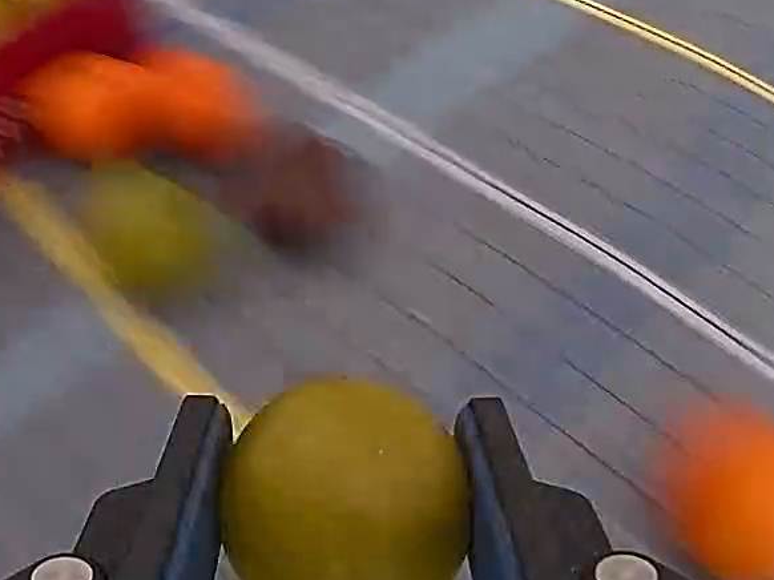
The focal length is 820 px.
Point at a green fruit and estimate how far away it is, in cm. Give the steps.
Position in the image: (150, 234)
Edges: (83, 211), (214, 259)
Size in pixels = sqrt((214 - 83)^2 + (259 - 211)^2) = 140 px
Physical size: about 4.0 cm
Depth = focal length * physical size / size in pixels = 820 * 4.0 / 140 = 23.4 cm
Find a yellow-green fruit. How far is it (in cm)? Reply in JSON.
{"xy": [343, 486], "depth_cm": 9.6}
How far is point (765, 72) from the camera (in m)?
0.283
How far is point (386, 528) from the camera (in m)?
0.094
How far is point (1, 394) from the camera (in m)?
0.214
